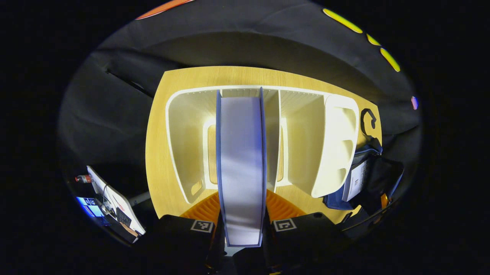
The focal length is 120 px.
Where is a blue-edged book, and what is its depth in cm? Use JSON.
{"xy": [241, 160], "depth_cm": 10.4}
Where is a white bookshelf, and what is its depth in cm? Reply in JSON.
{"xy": [306, 145], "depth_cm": 21.8}
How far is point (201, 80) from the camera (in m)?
0.322
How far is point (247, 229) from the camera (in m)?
0.091
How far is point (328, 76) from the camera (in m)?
0.288
